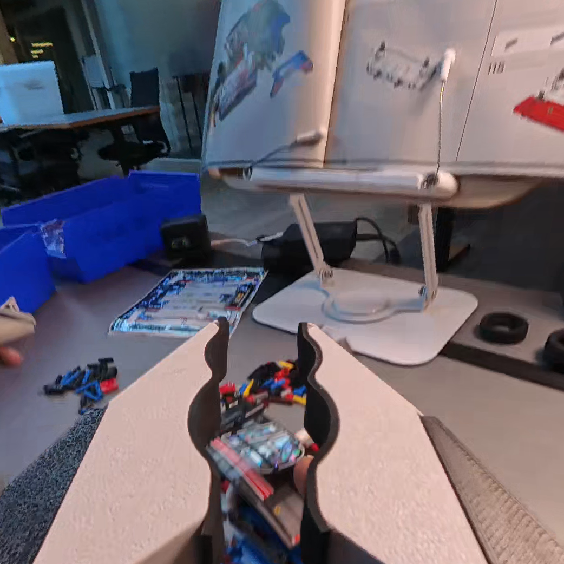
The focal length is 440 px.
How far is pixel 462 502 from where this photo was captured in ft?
0.227

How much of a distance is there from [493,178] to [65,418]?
41.7 centimetres

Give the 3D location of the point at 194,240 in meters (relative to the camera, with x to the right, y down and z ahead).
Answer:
(-0.146, -0.057, 0.740)

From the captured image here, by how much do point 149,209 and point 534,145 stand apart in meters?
0.584

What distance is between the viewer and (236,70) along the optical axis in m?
0.485

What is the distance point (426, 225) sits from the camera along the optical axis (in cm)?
42.9

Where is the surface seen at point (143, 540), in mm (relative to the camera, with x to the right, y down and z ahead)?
(-22, 40, 60)

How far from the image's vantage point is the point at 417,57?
38.5 cm

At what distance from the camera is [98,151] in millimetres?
3952

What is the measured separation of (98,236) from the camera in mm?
693

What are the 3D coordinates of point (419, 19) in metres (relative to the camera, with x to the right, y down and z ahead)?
(0.104, -0.192, 0.386)

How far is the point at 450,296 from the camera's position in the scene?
52.0 cm

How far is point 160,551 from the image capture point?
5.9 centimetres

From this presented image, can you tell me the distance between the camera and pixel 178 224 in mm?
727
